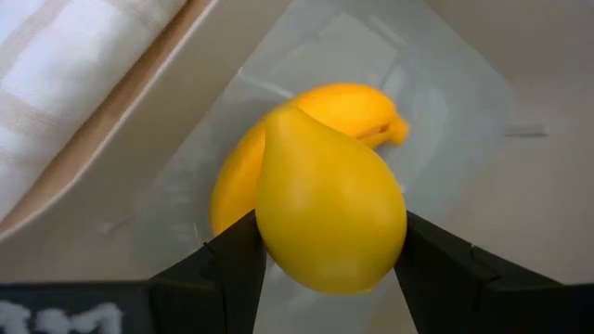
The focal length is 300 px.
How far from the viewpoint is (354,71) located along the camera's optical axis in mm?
137

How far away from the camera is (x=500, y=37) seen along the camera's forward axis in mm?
126

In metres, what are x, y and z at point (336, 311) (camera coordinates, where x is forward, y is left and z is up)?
(0.142, -0.018, -0.068)

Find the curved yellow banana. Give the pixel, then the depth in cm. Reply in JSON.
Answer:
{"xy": [348, 107], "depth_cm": 11.1}

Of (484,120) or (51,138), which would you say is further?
(484,120)

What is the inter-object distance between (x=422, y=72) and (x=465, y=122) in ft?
0.107

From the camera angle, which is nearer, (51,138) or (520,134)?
(51,138)

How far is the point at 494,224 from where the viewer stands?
0.151m

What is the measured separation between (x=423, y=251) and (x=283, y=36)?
104 mm

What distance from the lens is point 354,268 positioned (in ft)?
0.247

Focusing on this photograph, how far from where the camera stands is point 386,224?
7.5cm

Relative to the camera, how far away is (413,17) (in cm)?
13.7

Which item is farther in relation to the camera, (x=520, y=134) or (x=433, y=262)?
(x=520, y=134)

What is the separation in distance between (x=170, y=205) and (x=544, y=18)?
0.533 feet

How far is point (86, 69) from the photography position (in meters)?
0.102

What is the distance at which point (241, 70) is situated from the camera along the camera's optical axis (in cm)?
12.9

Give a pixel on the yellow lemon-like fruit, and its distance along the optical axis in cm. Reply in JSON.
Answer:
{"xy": [329, 213], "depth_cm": 7.3}

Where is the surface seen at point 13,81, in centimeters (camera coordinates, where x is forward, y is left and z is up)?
(9.6, 9.2, 2.8)

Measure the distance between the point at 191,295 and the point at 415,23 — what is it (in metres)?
0.145
